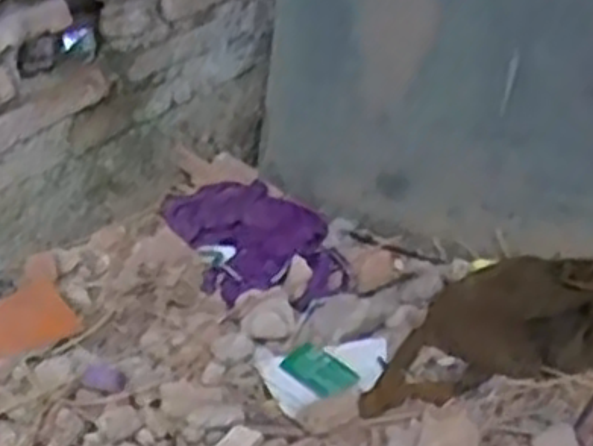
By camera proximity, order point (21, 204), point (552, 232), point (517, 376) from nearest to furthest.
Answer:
point (517, 376) → point (552, 232) → point (21, 204)

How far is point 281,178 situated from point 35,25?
45.0 centimetres

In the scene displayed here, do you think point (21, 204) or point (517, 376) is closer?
point (517, 376)

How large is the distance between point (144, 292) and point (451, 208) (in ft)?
1.47

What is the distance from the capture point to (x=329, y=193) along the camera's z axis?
62.26 inches

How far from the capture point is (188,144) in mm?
1670

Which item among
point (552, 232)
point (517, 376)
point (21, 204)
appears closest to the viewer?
point (517, 376)

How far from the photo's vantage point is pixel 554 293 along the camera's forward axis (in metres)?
1.27

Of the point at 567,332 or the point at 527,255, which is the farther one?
the point at 527,255

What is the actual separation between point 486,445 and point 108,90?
2.638 ft

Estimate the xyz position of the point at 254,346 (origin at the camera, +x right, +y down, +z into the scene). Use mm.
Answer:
(-55, 159, 1316)

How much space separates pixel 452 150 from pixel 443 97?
73 millimetres

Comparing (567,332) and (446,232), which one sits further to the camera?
(446,232)

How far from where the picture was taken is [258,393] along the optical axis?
1267 millimetres

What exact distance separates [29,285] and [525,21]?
778mm

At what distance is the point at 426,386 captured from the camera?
1229 millimetres

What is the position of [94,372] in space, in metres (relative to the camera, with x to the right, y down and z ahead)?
(-0.251, 0.186, 1.260)

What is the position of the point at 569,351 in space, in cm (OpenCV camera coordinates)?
(31.6, 14.9, 120.7)

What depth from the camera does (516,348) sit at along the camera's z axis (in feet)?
4.00

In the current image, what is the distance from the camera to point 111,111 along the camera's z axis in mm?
1580

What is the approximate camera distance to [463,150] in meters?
1.39

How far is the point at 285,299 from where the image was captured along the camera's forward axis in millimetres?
1390

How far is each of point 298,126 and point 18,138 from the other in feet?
1.38
